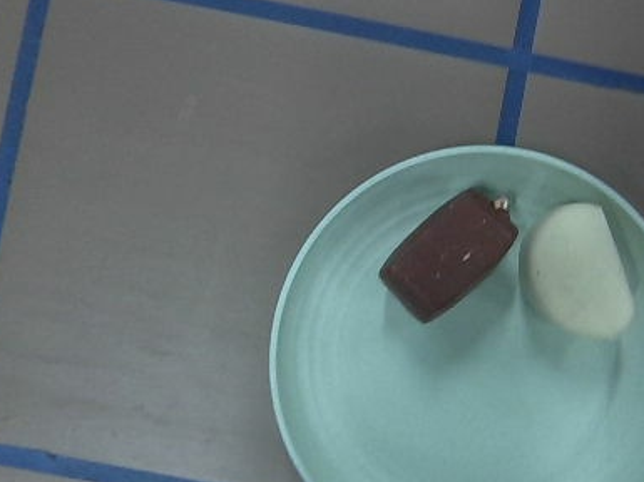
> Suppose the picture is rotated 270 degrees clockwise. Is the brown bun at (450, 253) then in the bottom or top half?
A) bottom B) top
B
> Which would hide a larger part of the camera image when carried close to the lens, the white bun at (582, 270) or the plate at (494, 466)?
A) the white bun B) the plate
B
> If the plate at (494, 466) rested centered on top of the white bun at (582, 270), would it hide the white bun at (582, 270) from a camera looking straight down?
A) yes B) no
A
> If a pointer landed on the white bun at (582, 270) when it was meant for the brown bun at (450, 253), which direction would correct it, right or left?
A) left B) right
A
